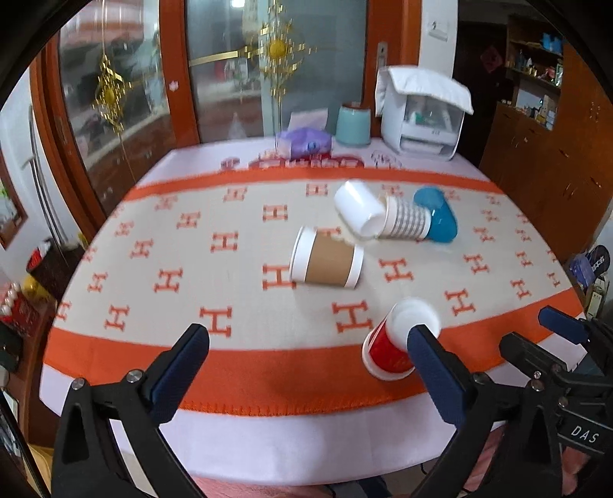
depth check: the spot at (179,421) vs the spot at (386,174), which is farther
Use a full sentence.
Of the two, the spot at (179,421) and the spot at (386,174), the farther is the spot at (386,174).

depth check: the spot at (310,124) vs the spot at (233,317), which is farther
Use a full sentence.
Of the two, the spot at (310,124) and the spot at (233,317), the farther is the spot at (310,124).

depth check: the spot at (444,364) vs the spot at (112,354), which is farther
Use a full sentence.
Of the two, the spot at (444,364) and the spot at (112,354), the farther is the spot at (112,354).

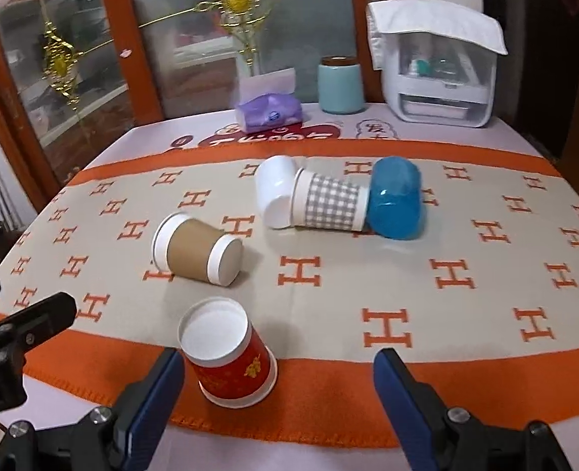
depth check: the spot at (298,32) vs the spot at (313,443), which is farther
Use a full sentence.
Of the two, the spot at (298,32) and the spot at (313,443), the farther is the spot at (298,32).

depth check: the spot at (82,211) vs the spot at (337,395), which is farther
Use a full sentence.
Of the two, the spot at (82,211) and the spot at (337,395), the farther is the spot at (82,211).

depth check: the spot at (251,154) vs the spot at (478,402), which is farther
Use a full sentence.
Of the two, the spot at (251,154) and the spot at (478,402), the farther is the spot at (251,154).

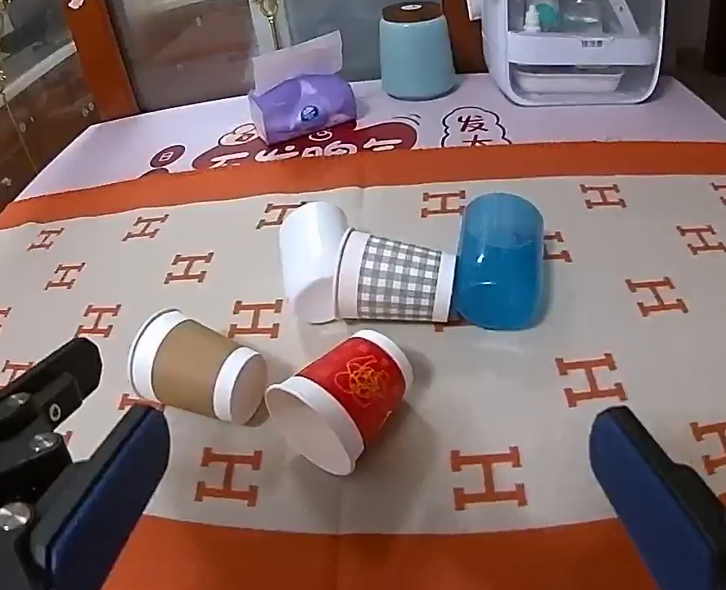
depth check: the spot at (53,310) vs the spot at (692,24), which is farther
Use a full sentence.
Of the two, the spot at (53,310) and the spot at (692,24), the farther is the spot at (692,24).

depth check: the spot at (397,384) vs the spot at (33,318), which is farther
Use a full sentence.
Of the two, the spot at (397,384) and the spot at (33,318), the farther is the spot at (33,318).

depth check: the spot at (68,371) vs the spot at (308,62), which is farther
Use a full sentence.
Of the two, the spot at (68,371) and the spot at (308,62), the farther is the spot at (308,62).

